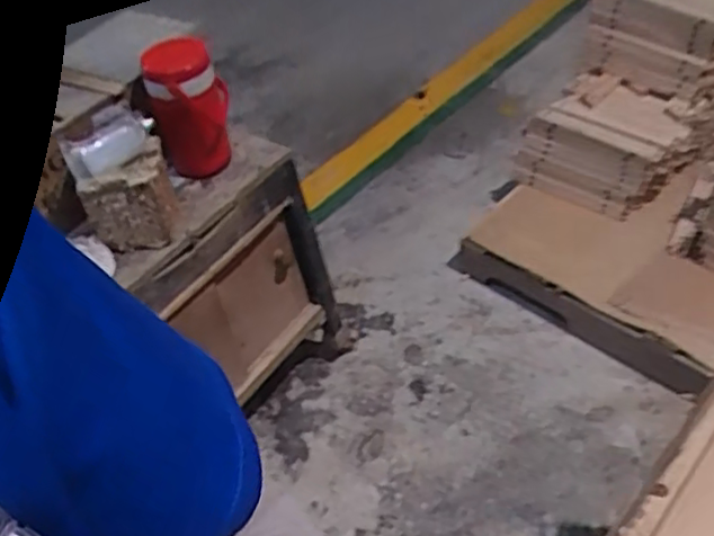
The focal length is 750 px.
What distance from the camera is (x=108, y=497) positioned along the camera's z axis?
264 mm

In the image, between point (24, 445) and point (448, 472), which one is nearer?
point (24, 445)

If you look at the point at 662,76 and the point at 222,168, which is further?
the point at 662,76

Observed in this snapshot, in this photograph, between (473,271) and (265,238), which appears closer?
(265,238)

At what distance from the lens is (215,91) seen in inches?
47.86

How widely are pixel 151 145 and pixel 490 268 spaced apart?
90.1 cm

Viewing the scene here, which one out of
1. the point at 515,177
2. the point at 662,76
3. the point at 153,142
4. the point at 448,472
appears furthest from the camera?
the point at 515,177

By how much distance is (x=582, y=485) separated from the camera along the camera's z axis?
4.579 ft

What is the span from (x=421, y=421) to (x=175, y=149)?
2.389ft

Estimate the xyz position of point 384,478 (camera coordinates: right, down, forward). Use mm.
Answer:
(53, 402, 1445)

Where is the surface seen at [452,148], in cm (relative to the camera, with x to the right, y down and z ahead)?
(27.0, -34.0, 213.8)

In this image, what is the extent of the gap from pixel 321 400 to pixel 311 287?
0.280 m

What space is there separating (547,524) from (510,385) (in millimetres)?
304

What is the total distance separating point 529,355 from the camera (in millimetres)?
1609

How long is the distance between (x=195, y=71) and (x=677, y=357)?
3.404 feet

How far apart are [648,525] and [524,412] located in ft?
3.250

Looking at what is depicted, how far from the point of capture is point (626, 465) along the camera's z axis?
1.400 metres

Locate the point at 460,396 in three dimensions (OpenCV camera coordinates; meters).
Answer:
(0.211, 0.265, 1.548)

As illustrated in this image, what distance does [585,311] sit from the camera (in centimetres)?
158.3

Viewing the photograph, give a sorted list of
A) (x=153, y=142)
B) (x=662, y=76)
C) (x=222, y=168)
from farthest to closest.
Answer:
1. (x=662, y=76)
2. (x=222, y=168)
3. (x=153, y=142)

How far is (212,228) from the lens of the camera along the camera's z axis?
1193mm

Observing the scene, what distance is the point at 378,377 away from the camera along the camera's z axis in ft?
5.251

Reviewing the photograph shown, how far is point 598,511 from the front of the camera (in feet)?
4.449
